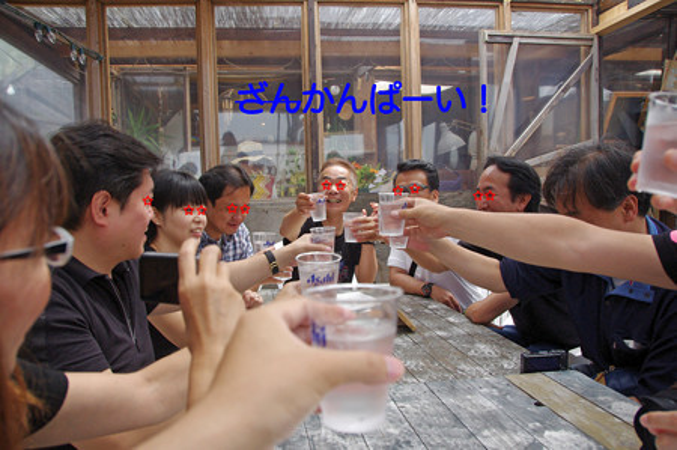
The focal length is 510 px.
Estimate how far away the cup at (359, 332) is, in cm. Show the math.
Edges: (352, 283), (352, 433)
Actual size ≈ 12.6 cm
Size in pixels = 433 - 283 = 150 px
Depth = focal length * actual size / size in pixels = 510 * 12.6 / 150 = 42.8 cm
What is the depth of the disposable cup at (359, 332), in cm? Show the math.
Edges: (352, 283), (352, 433)
Actual size ≈ 12.6 cm
Size in pixels = 433 - 283 = 150 px
Depth = focal length * actual size / size in pixels = 510 * 12.6 / 150 = 42.8 cm
